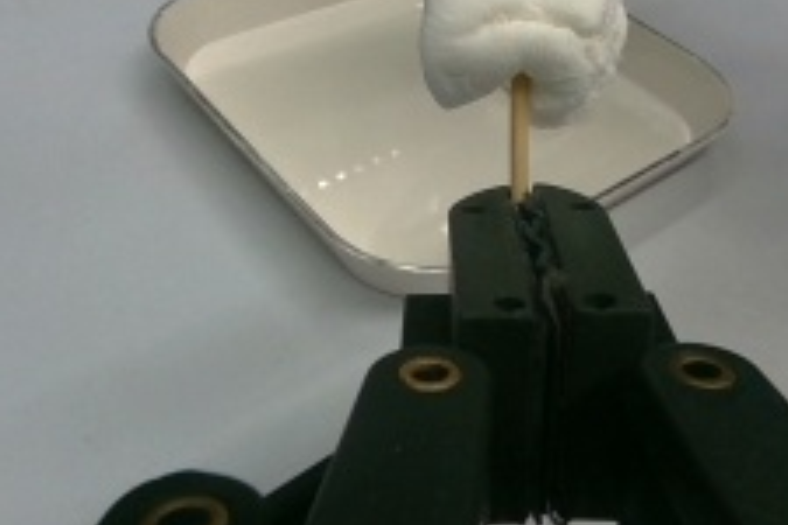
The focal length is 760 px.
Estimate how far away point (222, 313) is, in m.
0.190
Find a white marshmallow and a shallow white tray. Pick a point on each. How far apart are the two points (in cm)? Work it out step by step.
White marshmallow: at (513, 26), depth ≈ 12.5 cm
Shallow white tray: at (285, 43), depth ≈ 27.1 cm
Difference in the image plane ≈ 7.6 cm
Depth difference = 27.1 - 12.5 = 14.6 cm
Total distance = √(difference in the image plane² + depth difference²) = √(7.6² + 14.6²) = 16.5 cm
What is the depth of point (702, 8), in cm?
32.5
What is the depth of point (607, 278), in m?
0.084
